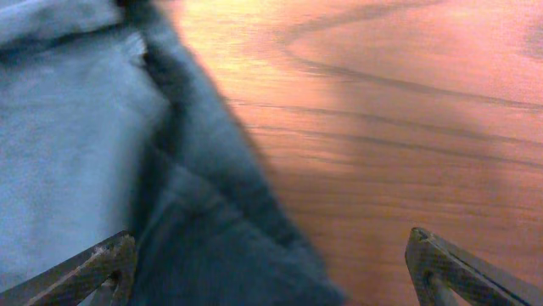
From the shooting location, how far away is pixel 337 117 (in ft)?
0.421

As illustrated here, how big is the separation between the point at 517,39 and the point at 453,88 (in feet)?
0.145

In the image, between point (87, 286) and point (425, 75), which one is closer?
point (87, 286)

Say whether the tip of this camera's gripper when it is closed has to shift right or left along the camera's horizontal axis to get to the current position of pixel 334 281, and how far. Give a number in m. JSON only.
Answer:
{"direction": "right", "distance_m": 0.026}

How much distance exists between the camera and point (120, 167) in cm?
13.1

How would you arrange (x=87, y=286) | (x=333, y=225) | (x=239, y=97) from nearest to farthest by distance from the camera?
(x=87, y=286)
(x=333, y=225)
(x=239, y=97)

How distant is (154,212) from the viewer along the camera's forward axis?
0.127 m

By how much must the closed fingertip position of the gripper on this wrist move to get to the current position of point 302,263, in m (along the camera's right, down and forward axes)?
(0.014, 0.011, 0.017)

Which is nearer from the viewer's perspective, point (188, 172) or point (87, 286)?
point (87, 286)

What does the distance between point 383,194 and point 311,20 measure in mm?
95

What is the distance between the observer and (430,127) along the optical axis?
0.408ft

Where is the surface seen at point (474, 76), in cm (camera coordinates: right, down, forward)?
(9.8, -3.6, 13.0)

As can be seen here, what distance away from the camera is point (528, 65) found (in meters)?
0.130

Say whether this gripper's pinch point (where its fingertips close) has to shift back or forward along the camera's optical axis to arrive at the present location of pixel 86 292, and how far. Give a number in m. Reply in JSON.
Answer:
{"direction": "back", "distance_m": 0.024}

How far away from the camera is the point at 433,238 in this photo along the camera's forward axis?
0.084 meters

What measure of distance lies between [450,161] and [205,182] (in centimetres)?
10.9

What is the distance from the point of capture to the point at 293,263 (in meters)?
0.112

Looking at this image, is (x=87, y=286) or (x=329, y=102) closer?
(x=87, y=286)

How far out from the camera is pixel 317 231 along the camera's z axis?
0.375 feet

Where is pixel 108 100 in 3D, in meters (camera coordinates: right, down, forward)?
(-0.083, -0.026, 0.141)

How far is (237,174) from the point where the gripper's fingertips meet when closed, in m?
0.041

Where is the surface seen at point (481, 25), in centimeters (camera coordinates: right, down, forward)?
(10.8, -6.4, 13.9)

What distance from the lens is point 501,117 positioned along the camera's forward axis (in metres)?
0.124

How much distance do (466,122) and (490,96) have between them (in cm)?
1.9

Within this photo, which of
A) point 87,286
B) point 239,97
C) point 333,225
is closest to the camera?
point 87,286

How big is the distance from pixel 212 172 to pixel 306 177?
43 millimetres

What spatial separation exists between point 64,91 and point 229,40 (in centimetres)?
9.2
